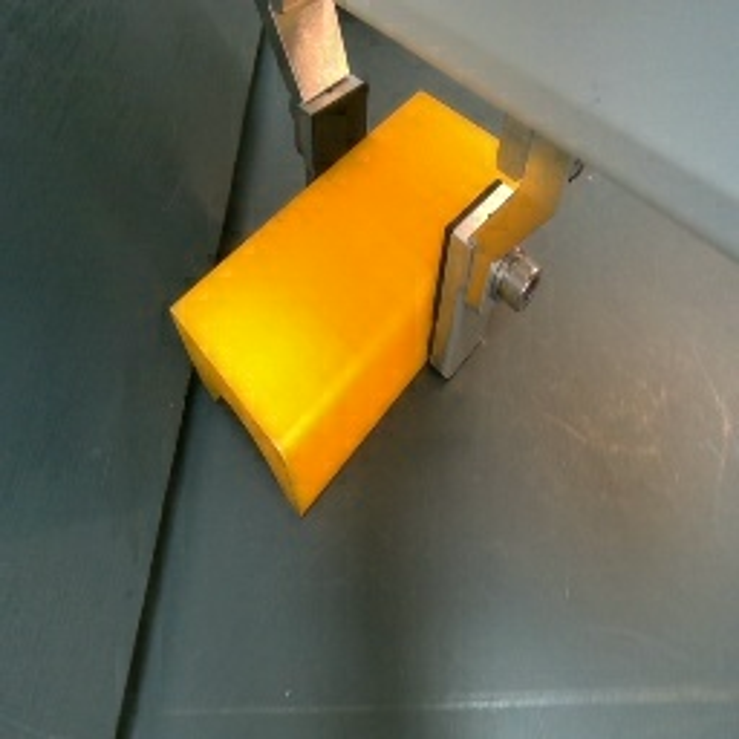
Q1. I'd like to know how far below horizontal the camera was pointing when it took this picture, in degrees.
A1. About 55°

